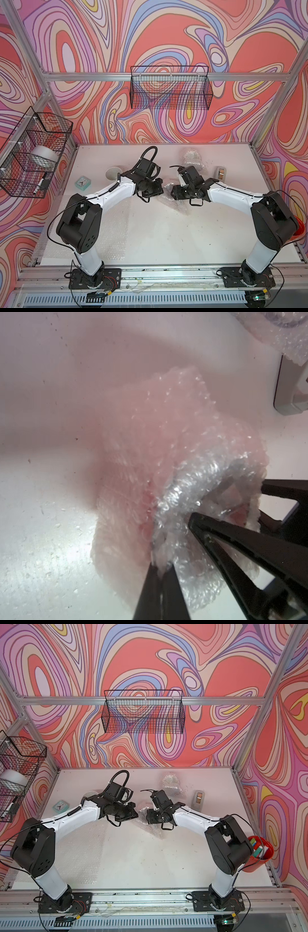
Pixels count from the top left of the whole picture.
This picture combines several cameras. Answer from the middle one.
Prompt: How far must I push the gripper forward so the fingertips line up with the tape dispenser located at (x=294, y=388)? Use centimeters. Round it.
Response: approx. 23 centimeters

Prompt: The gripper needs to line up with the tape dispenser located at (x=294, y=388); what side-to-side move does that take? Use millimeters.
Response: 201 millimeters to the right

